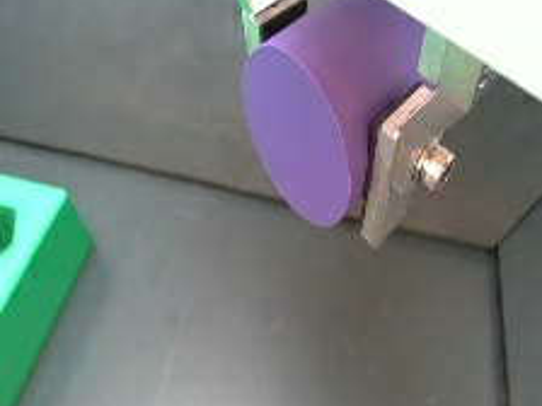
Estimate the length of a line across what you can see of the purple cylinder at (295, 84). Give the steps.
Actual span: about 4.6 cm
Endpoints: (247, 62), (372, 121)
Span in pixels = sqrt((372 - 247)^2 + (121 - 62)^2) = 138 px
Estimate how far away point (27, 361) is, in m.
0.275
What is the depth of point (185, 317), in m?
0.301
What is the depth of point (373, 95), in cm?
11.8
